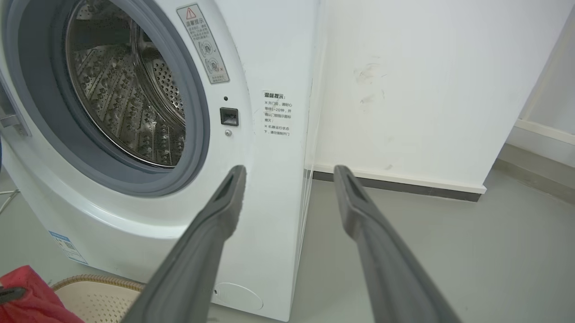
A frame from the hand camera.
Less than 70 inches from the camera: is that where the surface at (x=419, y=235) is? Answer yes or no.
Yes
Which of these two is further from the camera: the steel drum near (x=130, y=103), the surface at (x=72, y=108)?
The steel drum near (x=130, y=103)
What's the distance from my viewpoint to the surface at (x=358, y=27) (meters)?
0.684 meters
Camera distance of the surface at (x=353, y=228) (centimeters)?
8.7 centimeters
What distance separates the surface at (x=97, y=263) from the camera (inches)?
21.2 inches
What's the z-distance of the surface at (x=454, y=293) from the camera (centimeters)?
56.3 centimeters
